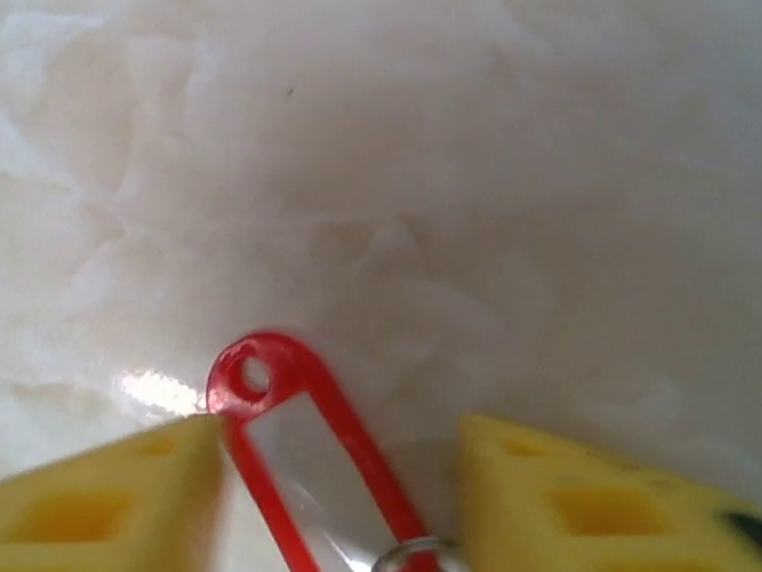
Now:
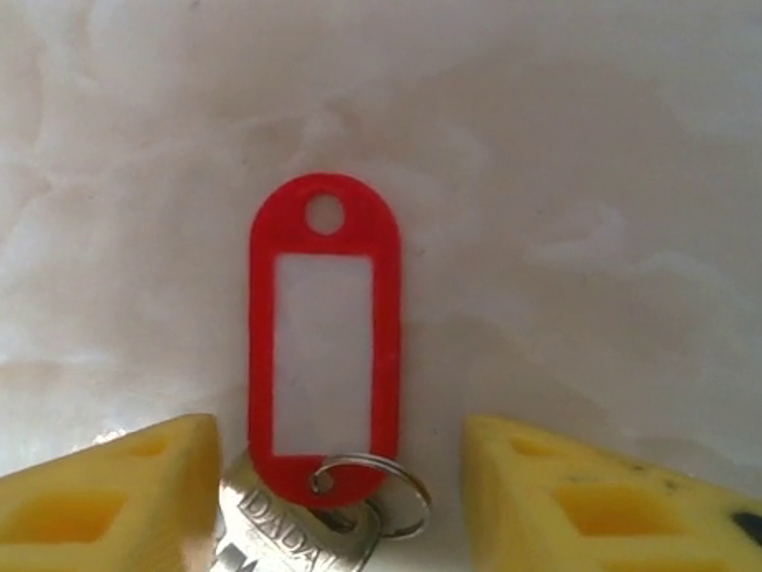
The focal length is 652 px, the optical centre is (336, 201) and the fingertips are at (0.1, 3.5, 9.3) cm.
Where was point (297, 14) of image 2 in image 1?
[387, 123]
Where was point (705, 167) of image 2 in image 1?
out of view
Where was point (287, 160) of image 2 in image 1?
[352, 263]
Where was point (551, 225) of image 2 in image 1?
[605, 384]
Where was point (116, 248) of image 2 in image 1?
[174, 305]
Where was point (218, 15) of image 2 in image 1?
[309, 108]
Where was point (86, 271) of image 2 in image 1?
[143, 320]
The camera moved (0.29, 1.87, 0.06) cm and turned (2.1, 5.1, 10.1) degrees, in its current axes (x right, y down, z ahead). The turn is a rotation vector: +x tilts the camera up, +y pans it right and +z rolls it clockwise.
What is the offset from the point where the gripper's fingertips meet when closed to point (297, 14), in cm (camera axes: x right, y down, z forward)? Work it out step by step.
In image 1: (387, 123)
Lens distortion: small
Corrected for the turn = (387, 123) rotated by (-2.1, -5.1, -10.1) degrees = (317, 145)
Disparity in y = 145 - 14 = 131 px
Pixels from centre = 145 - 201 = -56 px
Depth = (focal length · move down - pixels from centre · move ahead) / disparity = (652 · 1.87 - (-56) · 0.06) / 131 = (1219.24 - (-3.36)) / 131 = 1222.6 / 131 = 9.3 cm
Right of the camera = (x - centre x) · depth / focal length = (297 - 336) · 9.3 / 652 = -0.6 cm
Down from the camera = (y - centre y) · depth / focal length = (14 - 201) · 9.3 / 652 = -2.7 cm
Offset = (right, down, depth) - fingertips = (-0.6, -2.7, 9.3) - (0.1, 3.5, 9.3) = (-0.7, -6.2, 0.0) cm
Between the fingers? no
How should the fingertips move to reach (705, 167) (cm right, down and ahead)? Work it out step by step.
In image 1: out of view, so can't triangulate
Estimated depth ≈ 8.3 cm
Right of the camera = (x - centre x) · depth / focal length = (705 - 336) · 8.3 / 652 = 4.7 cm
Down from the camera = (y - centre y) · depth / focal length = (167 - 201) · 8.3 / 652 = -0.4 cm
Offset = (right, down, depth) - fingertips = (4.7, -0.4, 8.3) - (0.1, 3.5, 9.3) = (4.6, -3.9, -1.0) cm
Between the fingers? no
